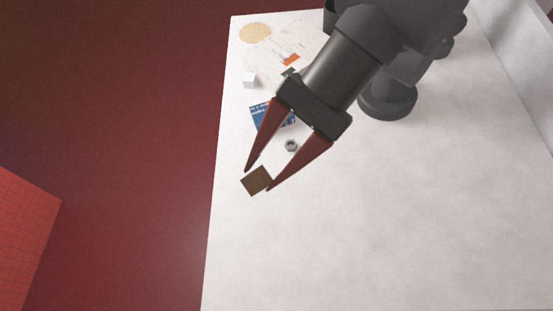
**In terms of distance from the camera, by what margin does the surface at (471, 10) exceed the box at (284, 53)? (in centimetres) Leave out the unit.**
11.6

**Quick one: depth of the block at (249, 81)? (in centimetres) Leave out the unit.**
76.9

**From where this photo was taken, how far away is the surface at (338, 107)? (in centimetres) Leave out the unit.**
36.2

